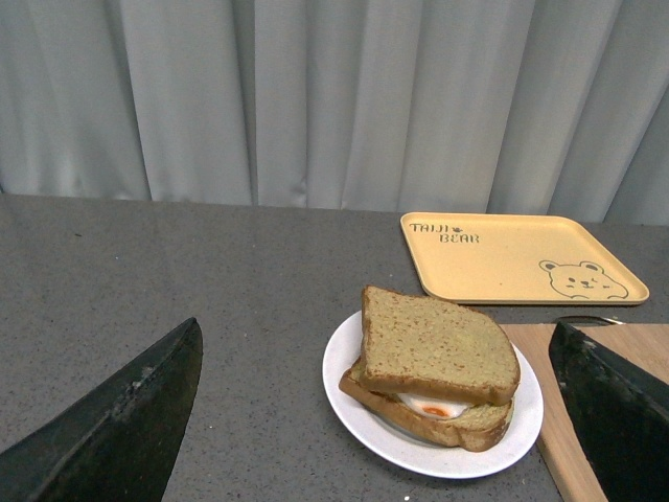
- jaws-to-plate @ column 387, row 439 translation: 0.033 m to the right, then 0.231 m down, then 0.140 m forward
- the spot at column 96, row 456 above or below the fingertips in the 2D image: below
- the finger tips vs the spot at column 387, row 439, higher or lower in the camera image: higher
